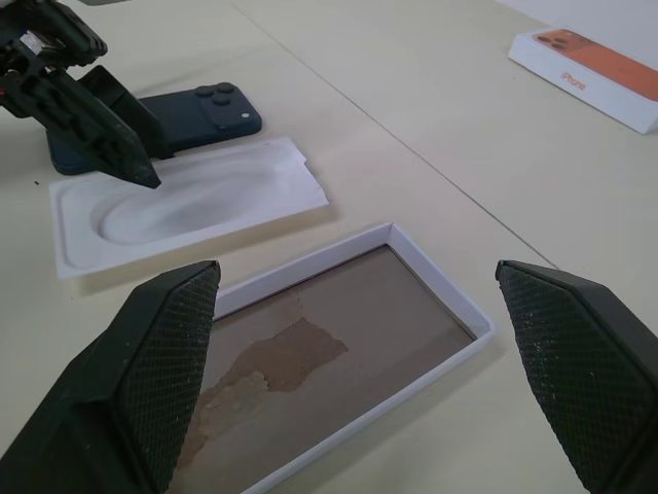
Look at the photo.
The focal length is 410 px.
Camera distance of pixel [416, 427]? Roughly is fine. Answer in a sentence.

In camera coordinates, pixel [416, 427] has a depth of 178 millimetres.

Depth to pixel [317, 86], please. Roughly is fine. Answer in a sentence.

The estimated depth of pixel [317, 86] from the camera is 394 millimetres.

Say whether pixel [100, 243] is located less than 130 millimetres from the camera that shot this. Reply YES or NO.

NO

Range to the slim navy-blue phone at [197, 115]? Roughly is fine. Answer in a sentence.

Seen from the camera, the slim navy-blue phone at [197, 115] lies at a depth of 331 millimetres.

